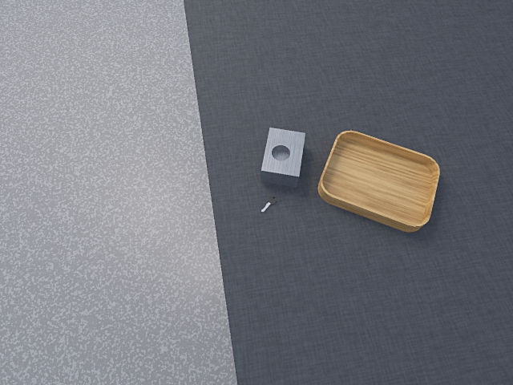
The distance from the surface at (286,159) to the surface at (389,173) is 22.6 cm.
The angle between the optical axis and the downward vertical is 27 degrees.
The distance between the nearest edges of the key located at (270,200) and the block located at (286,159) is 2.9 cm.
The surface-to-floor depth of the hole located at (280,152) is 1.9 cm.
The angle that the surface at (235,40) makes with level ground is 0 degrees.
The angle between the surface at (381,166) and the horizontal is 0 degrees.
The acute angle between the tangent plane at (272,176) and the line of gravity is 2 degrees.
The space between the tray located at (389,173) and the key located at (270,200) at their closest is 8.9 cm.
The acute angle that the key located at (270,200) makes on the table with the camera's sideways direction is 51 degrees.
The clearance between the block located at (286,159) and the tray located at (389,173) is 4.4 cm.
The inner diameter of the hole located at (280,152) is 3.9 cm.
